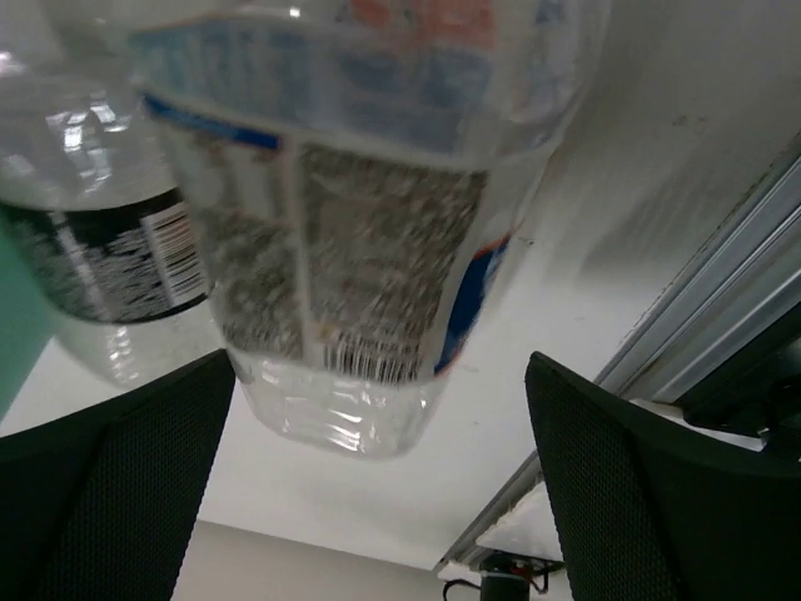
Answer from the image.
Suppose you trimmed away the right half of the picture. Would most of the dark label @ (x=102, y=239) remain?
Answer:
yes
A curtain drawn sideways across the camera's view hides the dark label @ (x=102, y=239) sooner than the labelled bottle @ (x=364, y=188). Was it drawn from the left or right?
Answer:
left
